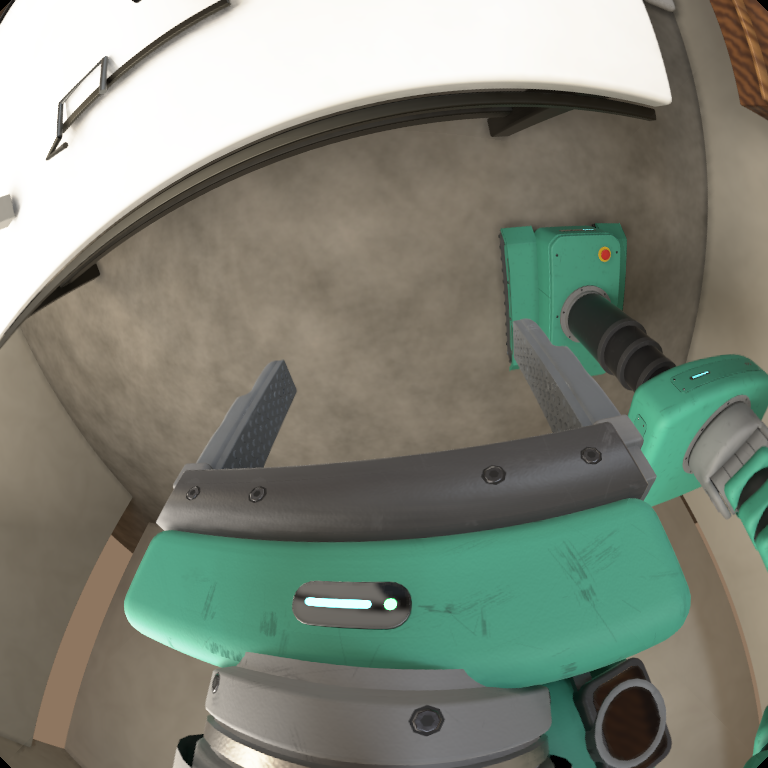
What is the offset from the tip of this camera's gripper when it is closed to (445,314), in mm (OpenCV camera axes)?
(220, -244, 1006)

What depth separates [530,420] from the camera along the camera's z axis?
141.7 cm

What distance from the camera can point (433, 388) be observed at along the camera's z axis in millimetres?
1345

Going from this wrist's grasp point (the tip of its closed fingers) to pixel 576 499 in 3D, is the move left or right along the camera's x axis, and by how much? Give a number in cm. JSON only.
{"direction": "right", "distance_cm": 2.7}

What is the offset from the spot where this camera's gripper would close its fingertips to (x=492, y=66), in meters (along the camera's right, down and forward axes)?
(0.114, -0.339, 0.066)

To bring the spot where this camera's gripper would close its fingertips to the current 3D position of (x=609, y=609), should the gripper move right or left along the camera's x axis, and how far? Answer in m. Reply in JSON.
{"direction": "right", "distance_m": 0.025}

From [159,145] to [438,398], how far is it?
4.205ft

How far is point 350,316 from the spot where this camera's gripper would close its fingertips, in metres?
1.068

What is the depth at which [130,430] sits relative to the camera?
5.473ft

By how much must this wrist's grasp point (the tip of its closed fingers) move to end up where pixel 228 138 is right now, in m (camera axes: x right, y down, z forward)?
(-0.194, -0.284, 0.126)

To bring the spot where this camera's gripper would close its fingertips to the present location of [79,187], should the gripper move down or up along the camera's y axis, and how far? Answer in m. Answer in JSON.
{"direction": "up", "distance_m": 0.306}

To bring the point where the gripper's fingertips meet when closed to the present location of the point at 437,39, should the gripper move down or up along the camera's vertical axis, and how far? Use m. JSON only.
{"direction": "up", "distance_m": 0.366}

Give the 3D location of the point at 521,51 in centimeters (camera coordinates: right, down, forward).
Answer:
(15.6, -37.6, 19.9)

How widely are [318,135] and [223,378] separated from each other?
1.282m

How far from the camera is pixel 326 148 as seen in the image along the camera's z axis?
0.842 m

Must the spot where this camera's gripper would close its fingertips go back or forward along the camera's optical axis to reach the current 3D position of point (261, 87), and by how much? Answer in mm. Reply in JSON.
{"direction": "forward", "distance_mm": 89}

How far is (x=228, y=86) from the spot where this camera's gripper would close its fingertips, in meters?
0.403

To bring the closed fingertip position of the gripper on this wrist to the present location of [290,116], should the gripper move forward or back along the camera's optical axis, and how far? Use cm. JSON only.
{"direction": "forward", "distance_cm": 11.7}

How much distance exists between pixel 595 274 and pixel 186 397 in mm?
1842

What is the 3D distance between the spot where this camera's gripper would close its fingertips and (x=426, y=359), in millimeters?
1132
